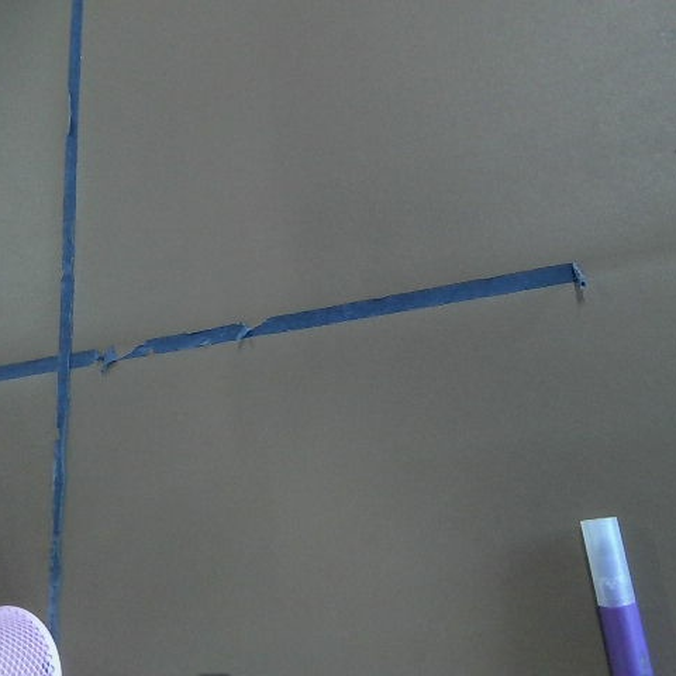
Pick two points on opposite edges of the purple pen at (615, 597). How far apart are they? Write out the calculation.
Physical size ≈ 1.6 cm
Opposite edges: (597, 602), (634, 594)
Apparent size = √((634 − 597)² + (602 − 594)²) = 38 px
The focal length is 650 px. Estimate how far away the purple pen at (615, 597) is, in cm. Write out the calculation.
Distance = focal length × physical size / apparent size = 650 × 1.6 / 38 = 27.4 cm
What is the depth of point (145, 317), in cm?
39.5
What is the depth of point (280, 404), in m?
0.355
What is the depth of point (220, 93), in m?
0.416
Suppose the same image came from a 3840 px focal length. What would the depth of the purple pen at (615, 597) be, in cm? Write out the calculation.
Distance = focal length × physical size / apparent size = 3840 × 1.6 / 38 = 161.7 cm
